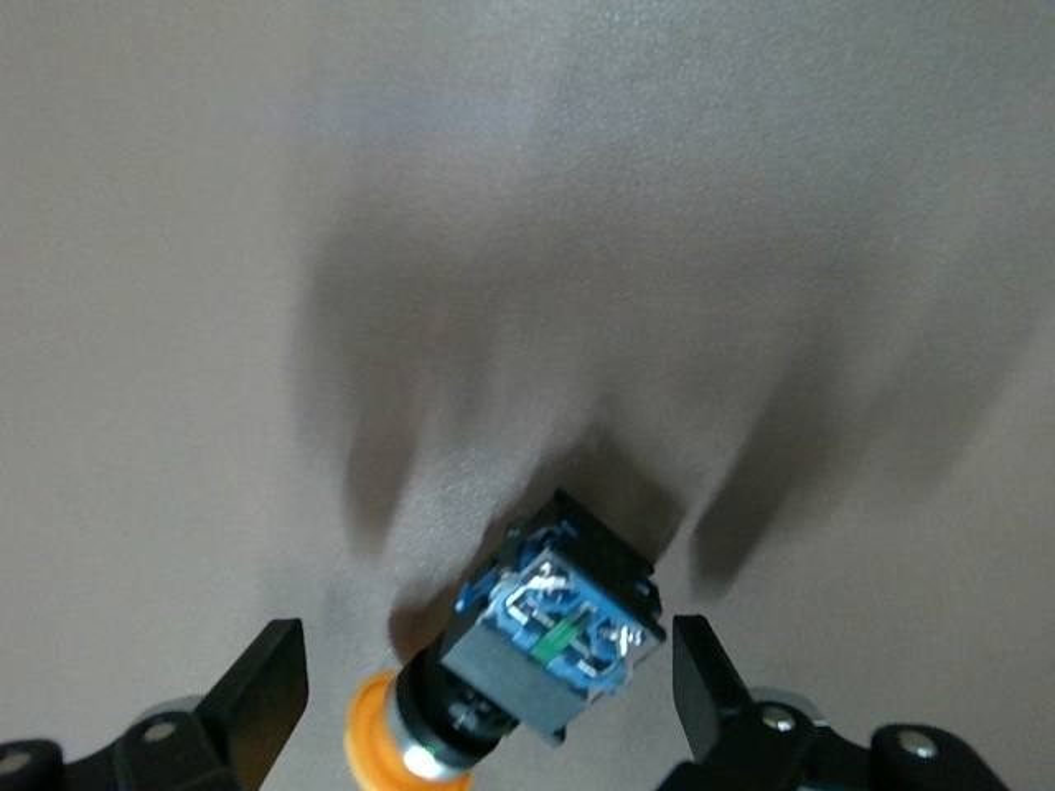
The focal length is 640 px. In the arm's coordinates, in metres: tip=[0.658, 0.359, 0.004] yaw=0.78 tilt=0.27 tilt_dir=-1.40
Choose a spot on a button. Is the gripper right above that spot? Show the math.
Button: at (520, 651)
Going straight down, the gripper lands at: (489, 630)
Error right in the picture ≈ 0.011 m
Error up in the picture ≈ 0.013 m (measured parallel to the ground, though from here the point appears below the landing spot)
Picture right, in the arm's axes = (cos(yaw), sin(yaw)) = (cos(0.78), sin(0.78)) = (0.711, 0.703)
Picture up, in the arm's axes = (-sin(yaw), cos(yaw)) = (-0.703, 0.711)
Move = error right × picture right + error up × picture up = 0.011 × (0.711, 0.703) + 0.013 × (-0.703, 0.711) = (-0.001, 0.017) m
Goal = tip + move = (0.658, 0.359) + (-0.001, 0.017) = (0.657, 0.376) m
Length of the move = √((-0.001)² + 0.017²) = 0.017 m
Lined up (within 0.02 m)? 0.017 < 0.02, so yes
